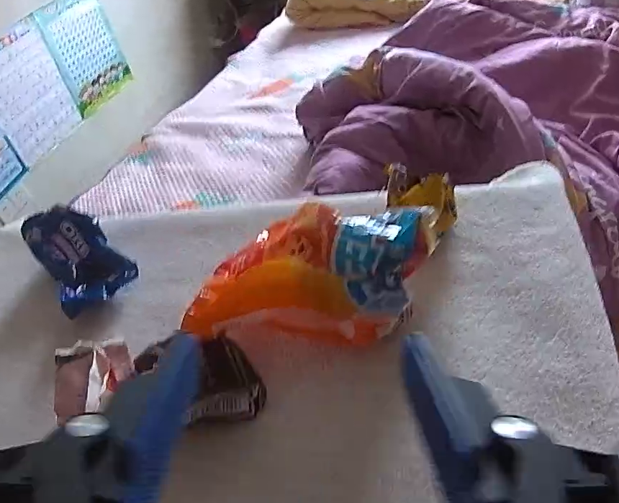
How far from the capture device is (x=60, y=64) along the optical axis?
1.571 m

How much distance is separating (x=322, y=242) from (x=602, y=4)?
1.401 meters

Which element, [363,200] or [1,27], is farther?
[1,27]

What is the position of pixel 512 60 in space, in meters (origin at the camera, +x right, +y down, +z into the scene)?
(0.428, -0.395, 0.795)

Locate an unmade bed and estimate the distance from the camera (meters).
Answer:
(549, 93), 0.749 meters

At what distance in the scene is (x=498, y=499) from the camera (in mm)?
60

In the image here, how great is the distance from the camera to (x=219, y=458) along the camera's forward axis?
7.61 inches

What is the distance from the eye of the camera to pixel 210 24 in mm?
2464

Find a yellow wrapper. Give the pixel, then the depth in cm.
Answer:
(422,215), 18.6 cm

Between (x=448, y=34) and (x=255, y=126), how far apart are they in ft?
1.756

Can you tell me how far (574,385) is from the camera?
0.570 feet

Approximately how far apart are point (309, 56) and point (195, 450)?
4.511 feet

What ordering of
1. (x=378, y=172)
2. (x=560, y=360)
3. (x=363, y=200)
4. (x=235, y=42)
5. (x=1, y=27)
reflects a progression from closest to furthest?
(x=560, y=360) → (x=363, y=200) → (x=378, y=172) → (x=1, y=27) → (x=235, y=42)

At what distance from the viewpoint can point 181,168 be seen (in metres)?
1.010

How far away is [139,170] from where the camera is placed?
40.98 inches

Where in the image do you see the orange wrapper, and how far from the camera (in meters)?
(297, 293), 0.202 meters

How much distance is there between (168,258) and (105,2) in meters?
2.046

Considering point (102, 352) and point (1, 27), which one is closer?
point (102, 352)

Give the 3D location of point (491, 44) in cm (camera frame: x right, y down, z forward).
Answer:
(42.7, -47.5, 88.8)

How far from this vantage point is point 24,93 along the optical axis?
4.718 feet
